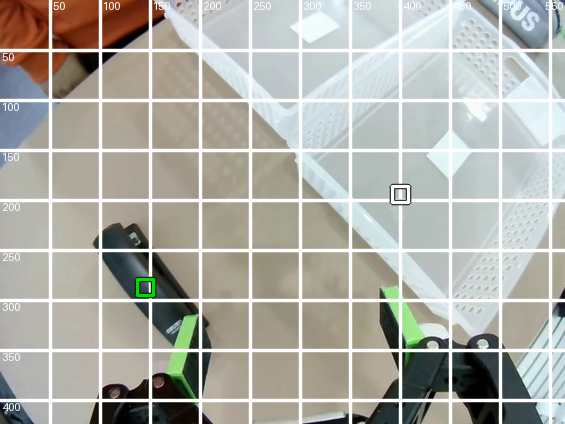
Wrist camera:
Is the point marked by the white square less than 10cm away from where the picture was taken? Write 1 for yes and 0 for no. 0
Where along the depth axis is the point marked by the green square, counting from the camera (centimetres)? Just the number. 23.1
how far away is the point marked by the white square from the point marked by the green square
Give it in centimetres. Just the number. 24.1
